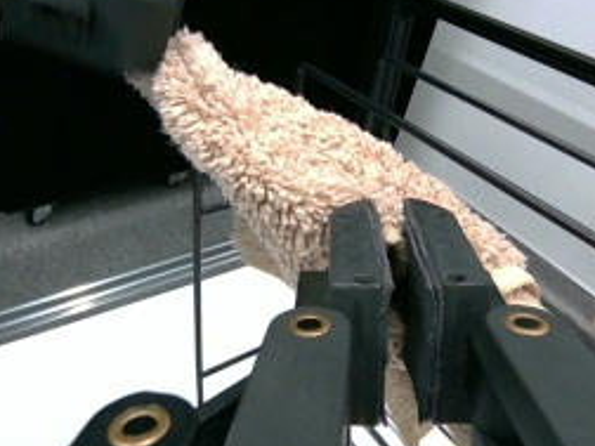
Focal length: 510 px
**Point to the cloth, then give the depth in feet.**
(282, 149), 0.4 ft

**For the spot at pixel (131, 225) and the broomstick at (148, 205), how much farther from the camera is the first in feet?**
not visible

